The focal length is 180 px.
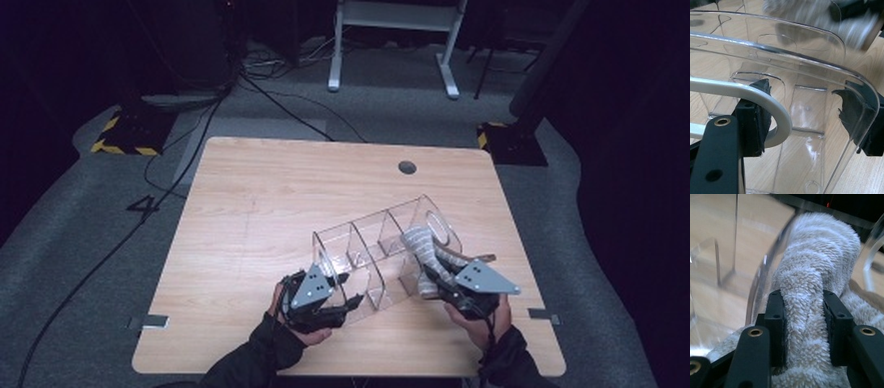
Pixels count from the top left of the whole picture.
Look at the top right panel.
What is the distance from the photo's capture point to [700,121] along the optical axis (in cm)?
21.8

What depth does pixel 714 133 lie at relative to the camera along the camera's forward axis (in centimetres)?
6.8

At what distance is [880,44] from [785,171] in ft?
1.120

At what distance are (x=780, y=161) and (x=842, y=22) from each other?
0.172m

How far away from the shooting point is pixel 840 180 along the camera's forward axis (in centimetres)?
16.9

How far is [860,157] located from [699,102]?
0.698ft

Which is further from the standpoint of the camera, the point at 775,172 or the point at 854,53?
the point at 854,53

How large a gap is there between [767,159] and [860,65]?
0.235 meters

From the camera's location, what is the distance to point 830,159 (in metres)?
0.185

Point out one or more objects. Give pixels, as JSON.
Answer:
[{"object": "clear wall", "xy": [862, 100]}]

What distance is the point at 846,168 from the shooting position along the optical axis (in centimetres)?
17.8

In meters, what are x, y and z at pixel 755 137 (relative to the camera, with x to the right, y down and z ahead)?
(-0.014, 0.019, 0.083)

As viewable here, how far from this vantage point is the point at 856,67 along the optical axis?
30.9cm

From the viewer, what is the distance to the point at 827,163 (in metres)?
0.182

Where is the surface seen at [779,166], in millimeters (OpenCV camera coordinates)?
(-8, 71, 179)

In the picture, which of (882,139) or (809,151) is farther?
(809,151)

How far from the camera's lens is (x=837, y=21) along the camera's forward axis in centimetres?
20.6

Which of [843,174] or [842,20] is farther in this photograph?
[842,20]
